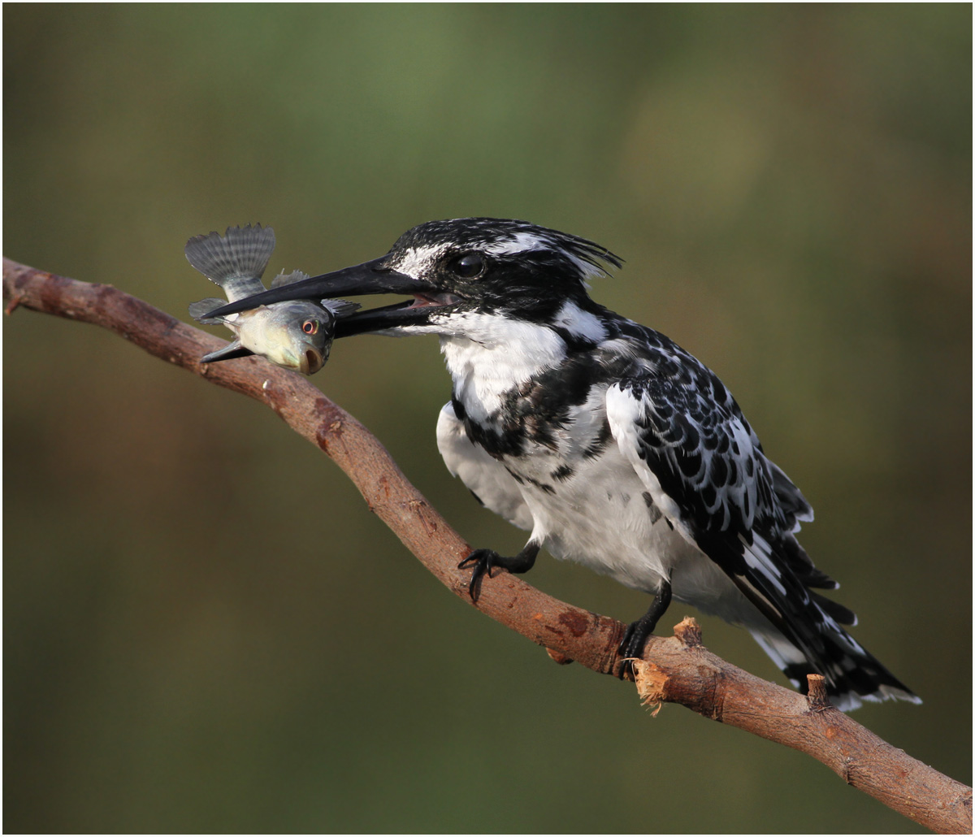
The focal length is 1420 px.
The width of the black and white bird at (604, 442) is 8 centimeters.
